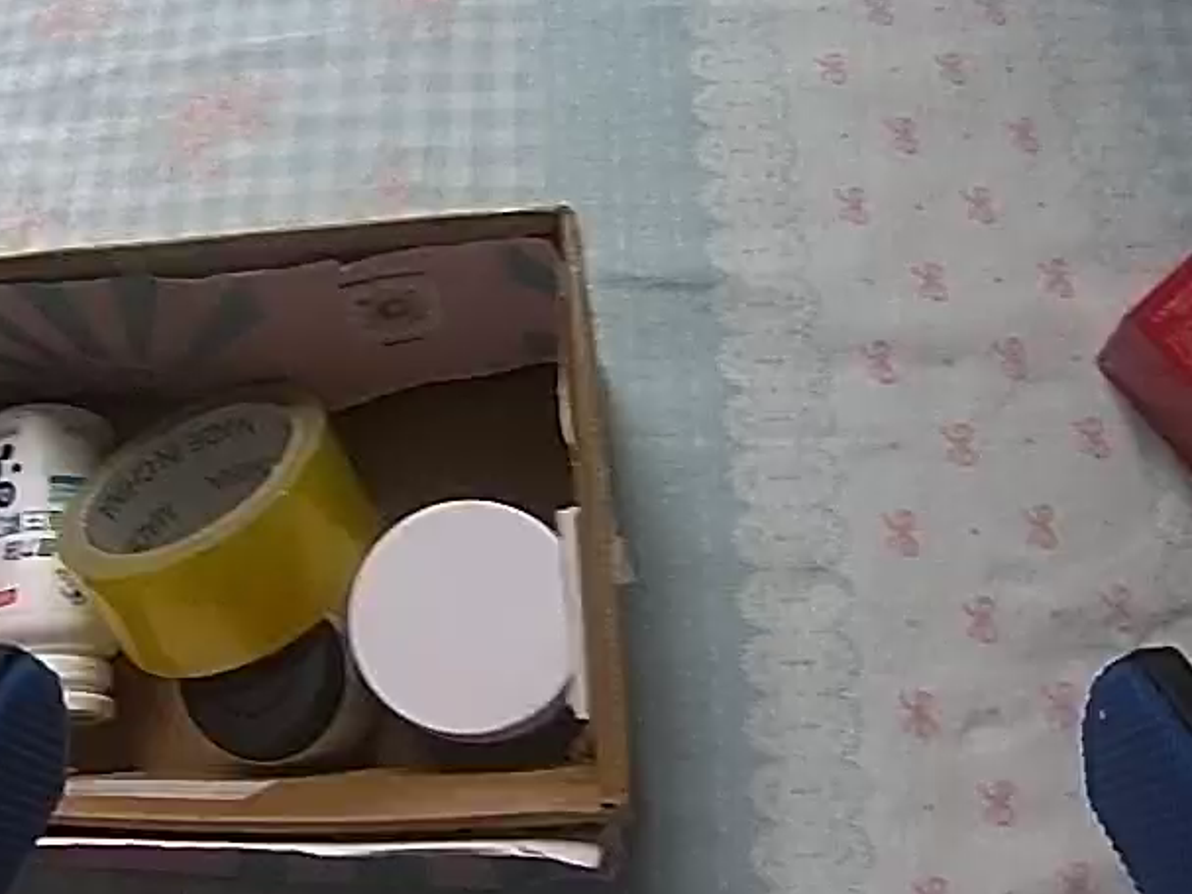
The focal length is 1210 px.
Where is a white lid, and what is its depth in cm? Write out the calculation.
Position in the image: (462, 635)
Opposite edges: (461, 500), (461, 737)
Apparent size = 737 − 500 = 237 px
Actual size ≈ 6.8 cm
Distance from the camera = focal length × actual size / apparent size = 1210 × 6.8 / 237 = 34.7 cm
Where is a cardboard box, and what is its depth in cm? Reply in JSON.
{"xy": [440, 333], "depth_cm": 38.5}
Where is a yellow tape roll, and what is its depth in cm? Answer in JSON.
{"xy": [222, 529], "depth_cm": 32.2}
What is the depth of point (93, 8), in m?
0.520
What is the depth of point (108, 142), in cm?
48.4
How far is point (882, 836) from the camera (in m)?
0.341
